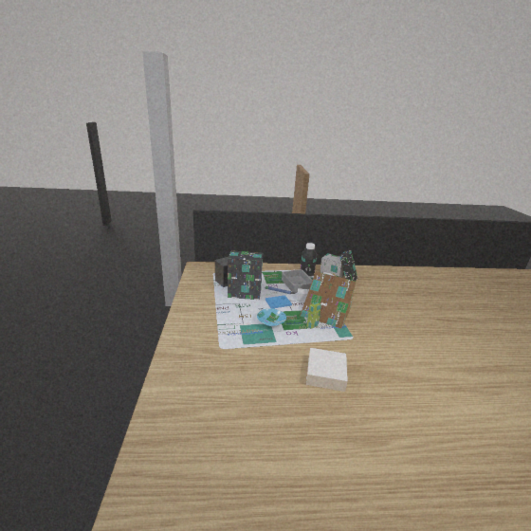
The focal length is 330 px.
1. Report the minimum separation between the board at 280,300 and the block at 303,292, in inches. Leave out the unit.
1.1
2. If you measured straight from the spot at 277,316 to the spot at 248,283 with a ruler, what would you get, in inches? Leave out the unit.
5.7
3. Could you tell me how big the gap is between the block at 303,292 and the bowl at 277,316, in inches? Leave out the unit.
4.2
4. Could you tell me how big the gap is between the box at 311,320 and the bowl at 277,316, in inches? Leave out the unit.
2.4
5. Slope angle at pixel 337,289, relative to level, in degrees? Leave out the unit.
40
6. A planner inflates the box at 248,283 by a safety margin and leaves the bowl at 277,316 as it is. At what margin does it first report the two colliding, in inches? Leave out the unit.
3.2
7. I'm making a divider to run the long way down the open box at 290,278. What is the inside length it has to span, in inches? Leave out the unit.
3.8
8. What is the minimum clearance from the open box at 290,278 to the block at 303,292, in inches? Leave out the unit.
1.0
